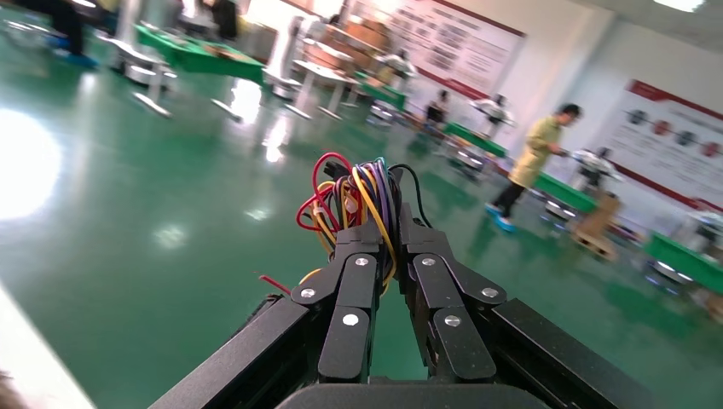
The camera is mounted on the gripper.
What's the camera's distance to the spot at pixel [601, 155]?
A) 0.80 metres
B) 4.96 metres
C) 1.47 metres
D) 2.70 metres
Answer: B
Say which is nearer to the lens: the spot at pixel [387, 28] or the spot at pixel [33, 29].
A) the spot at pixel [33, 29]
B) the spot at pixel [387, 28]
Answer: A
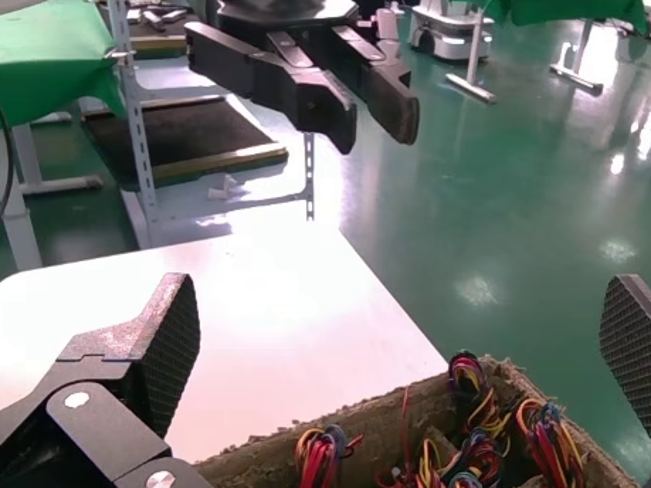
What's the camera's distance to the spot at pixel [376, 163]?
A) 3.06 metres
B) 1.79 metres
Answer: A
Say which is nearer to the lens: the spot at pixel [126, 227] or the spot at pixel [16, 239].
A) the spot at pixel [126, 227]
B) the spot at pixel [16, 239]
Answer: B
